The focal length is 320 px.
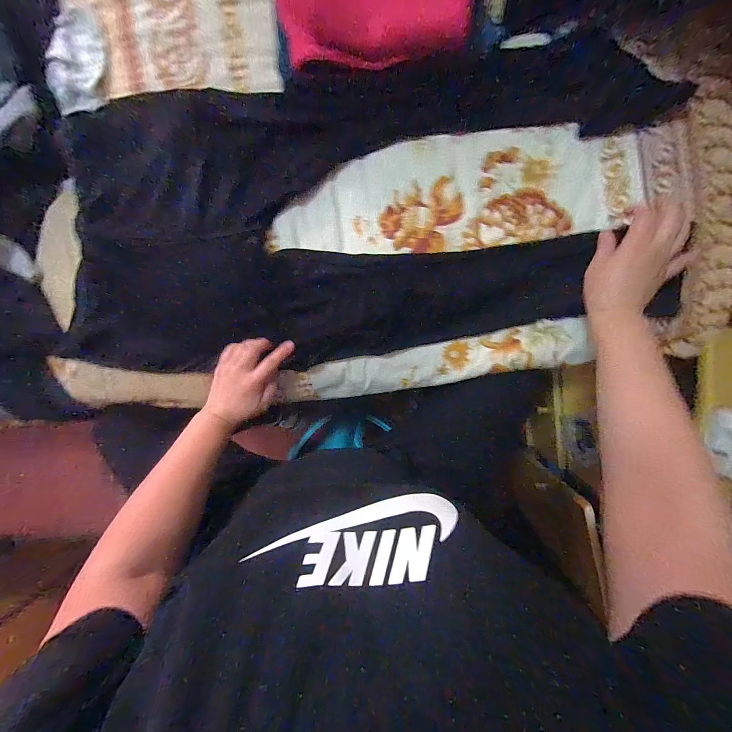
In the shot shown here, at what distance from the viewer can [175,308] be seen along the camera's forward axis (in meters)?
0.490

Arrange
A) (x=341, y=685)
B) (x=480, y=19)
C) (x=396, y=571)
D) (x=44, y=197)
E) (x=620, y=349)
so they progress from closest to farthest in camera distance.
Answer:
1. (x=341, y=685)
2. (x=396, y=571)
3. (x=620, y=349)
4. (x=480, y=19)
5. (x=44, y=197)

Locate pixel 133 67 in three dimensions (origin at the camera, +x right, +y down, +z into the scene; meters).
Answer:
(-0.315, -0.405, 0.431)

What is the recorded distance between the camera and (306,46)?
1.222 ft

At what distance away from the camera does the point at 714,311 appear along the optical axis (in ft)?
1.411

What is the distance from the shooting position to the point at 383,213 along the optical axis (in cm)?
43.8

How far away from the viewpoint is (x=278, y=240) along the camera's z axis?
44.6 centimetres

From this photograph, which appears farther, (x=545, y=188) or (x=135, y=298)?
(x=135, y=298)

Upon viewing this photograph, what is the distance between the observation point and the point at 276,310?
1.518ft

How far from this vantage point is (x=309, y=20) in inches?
14.37

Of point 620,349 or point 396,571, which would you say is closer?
point 396,571

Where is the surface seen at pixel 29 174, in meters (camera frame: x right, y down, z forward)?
(-0.474, -0.270, 0.447)

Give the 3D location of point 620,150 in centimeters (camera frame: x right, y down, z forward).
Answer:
(32.2, -27.2, 40.2)

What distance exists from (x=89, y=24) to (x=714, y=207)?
862 mm

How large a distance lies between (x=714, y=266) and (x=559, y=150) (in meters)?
0.252

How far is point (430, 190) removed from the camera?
0.427m

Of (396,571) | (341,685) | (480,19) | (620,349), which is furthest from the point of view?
(480,19)

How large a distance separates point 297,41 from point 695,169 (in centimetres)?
50.8

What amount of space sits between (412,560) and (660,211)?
0.425m

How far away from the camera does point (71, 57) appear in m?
0.445

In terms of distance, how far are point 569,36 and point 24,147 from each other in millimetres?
729

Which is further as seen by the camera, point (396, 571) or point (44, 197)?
point (44, 197)

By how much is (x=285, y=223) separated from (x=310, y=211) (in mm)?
39
